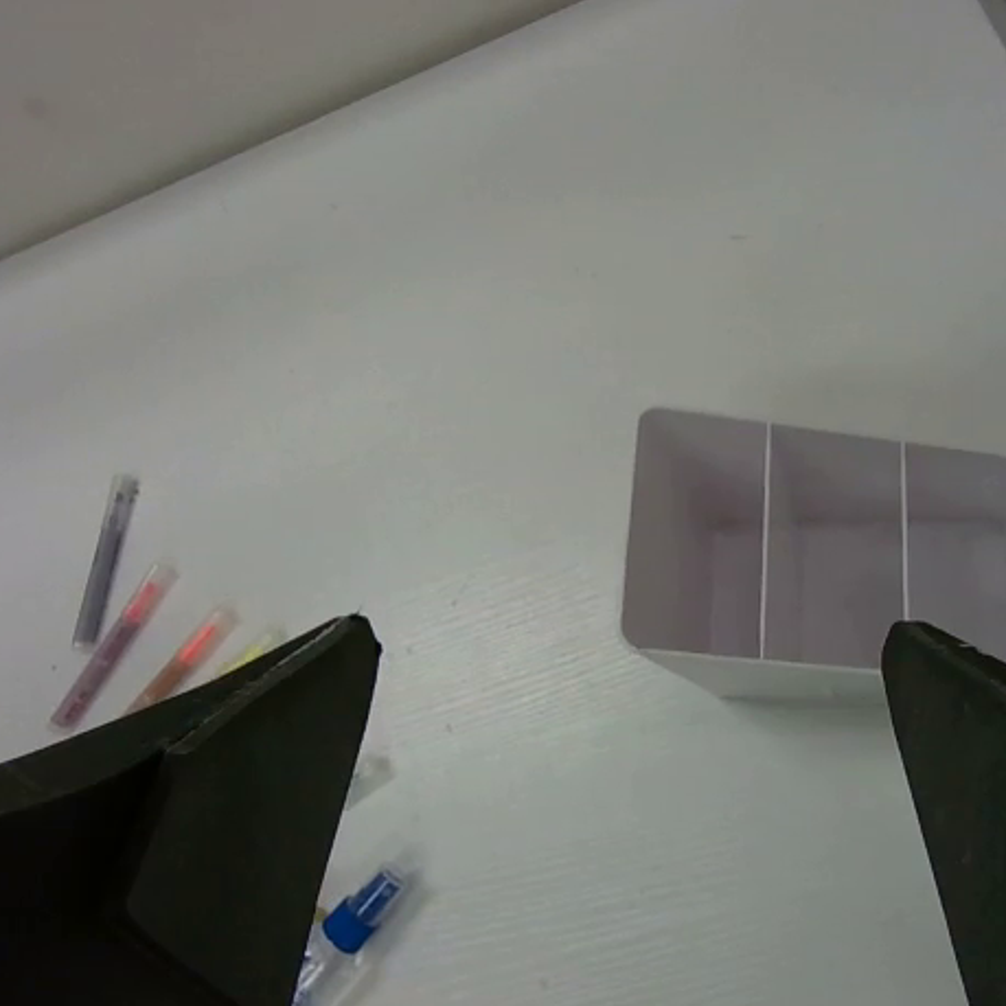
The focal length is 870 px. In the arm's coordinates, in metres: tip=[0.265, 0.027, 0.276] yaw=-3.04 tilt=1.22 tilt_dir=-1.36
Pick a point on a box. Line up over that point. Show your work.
Box: pixel (829, 673)
Where the gripper would land: (802, 757)
Offset right in the picture ≈ 0.022 m
Offset up in the picture ≈ 0.021 m
Picture right, in the arm's axes = (cos(yaw), sin(yaw)) = (cos(-3.04), sin(-3.04)) = (-0.995, -0.101)
Picture up, in the arm's axes = (-sin(yaw), cos(yaw)) = (0.101, -0.995)
Move = offset right * picture right + offset up * picture up = 0.022 * (-0.995, -0.101) + 0.021 * (0.101, -0.995) = (-0.020, -0.023) m
New position = tip + move = (0.265, 0.027) + (-0.020, -0.023) = (0.245, 0.004) m
Distance to move = sqrt((-0.020)^2 + (-0.023)^2) = 0.030 m
Already lined up (within 0.02 m)? 0.030 >= 0.02, so no
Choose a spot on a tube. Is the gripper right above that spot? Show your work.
Tube: pixel (364, 904)
Where the gripper would land: (802, 757)
Offset right in the picture ≈ -0.210 m
Offset up in the picture ≈ -0.066 m
Picture right, in the arm's axes = (cos(yaw), sin(yaw)) = (cos(-3.04), sin(-3.04)) = (-0.995, -0.101)
Picture up, in the arm's axes = (-sin(yaw), cos(yaw)) = (0.101, -0.995)
Move = offset right * picture right + offset up * picture up = -0.210 * (-0.995, -0.101) + (-0.066) * (0.101, -0.995) = (0.202, 0.087) m
New position = tip + move = (0.265, 0.027) + (0.202, 0.087) = (0.467, 0.114) m
Distance to move = sqrt(0.202^2 + 0.087^2) = 0.220 m
Lined up (within 0.02 m)? 0.220 >= 0.02, so no
